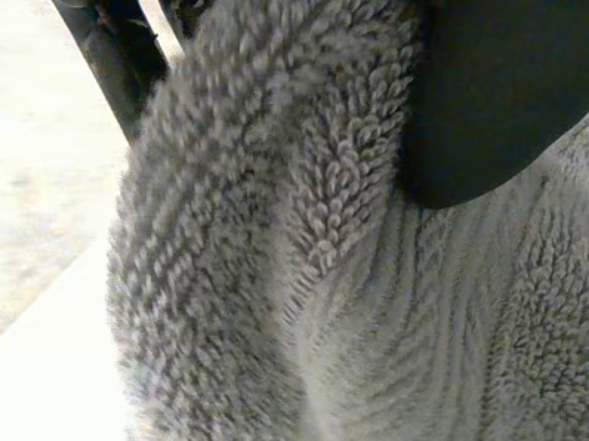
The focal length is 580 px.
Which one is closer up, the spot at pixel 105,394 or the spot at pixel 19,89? the spot at pixel 105,394
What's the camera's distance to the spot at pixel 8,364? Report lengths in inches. 23.1 inches
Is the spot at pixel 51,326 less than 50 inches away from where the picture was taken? yes
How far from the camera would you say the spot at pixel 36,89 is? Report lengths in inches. 23.4 inches
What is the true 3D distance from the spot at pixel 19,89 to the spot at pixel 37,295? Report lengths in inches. 8.4 inches
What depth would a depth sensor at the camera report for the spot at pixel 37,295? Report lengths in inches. 25.3 inches
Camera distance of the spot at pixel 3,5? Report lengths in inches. 22.2 inches
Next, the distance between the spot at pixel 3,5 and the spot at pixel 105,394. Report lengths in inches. 14.7 inches
